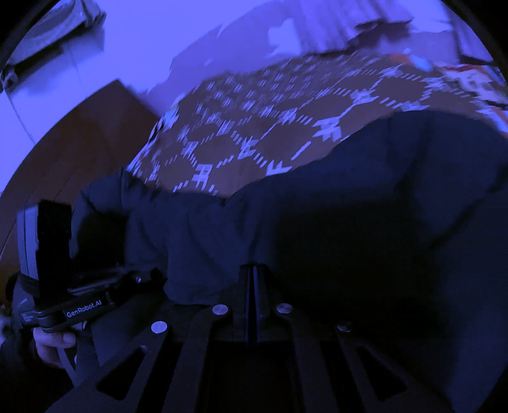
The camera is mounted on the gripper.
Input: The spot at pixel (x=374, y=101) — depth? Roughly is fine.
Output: 0.15 m
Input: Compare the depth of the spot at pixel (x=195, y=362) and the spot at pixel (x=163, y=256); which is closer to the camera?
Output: the spot at pixel (x=195, y=362)
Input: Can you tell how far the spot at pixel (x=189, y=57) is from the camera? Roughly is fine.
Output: 0.69 m
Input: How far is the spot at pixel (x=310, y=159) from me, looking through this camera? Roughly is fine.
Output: 0.17 m
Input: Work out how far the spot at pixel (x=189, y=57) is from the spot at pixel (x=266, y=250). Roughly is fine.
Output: 1.06 m
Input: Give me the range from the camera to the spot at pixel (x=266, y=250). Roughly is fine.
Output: 0.11 m
